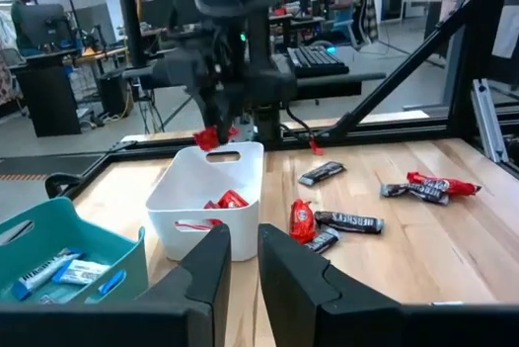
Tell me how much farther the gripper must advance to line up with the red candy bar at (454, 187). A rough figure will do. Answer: 0.30 m from the fingertips.
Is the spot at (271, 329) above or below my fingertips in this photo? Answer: In the photo, the spot at (271, 329) is below the fingertips.
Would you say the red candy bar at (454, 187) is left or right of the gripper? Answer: For the red candy bar at (454, 187), it's right.
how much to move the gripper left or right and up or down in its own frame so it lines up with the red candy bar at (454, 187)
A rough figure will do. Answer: Move the gripper 0.31 m right and 0.10 m down.
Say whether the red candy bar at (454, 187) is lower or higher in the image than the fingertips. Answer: The red candy bar at (454, 187) is higher in the image.
